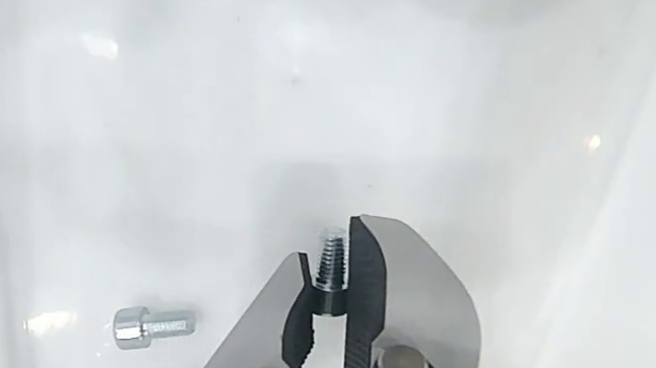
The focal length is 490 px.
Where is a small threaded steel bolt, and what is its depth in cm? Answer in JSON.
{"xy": [327, 267], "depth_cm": 11.8}
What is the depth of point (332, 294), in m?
0.115
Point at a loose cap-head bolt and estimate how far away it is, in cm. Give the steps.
Pixel: (150, 325)
Opposite edges: (112, 328), (194, 328)
Size in the image = 194 - 112 = 82 px
Actual size: about 2.6 cm
Distance from the camera = focal length * actual size / size in the image = 490 * 2.6 / 82 = 15.5 cm
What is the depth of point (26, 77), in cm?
13.1
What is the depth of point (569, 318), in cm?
14.1
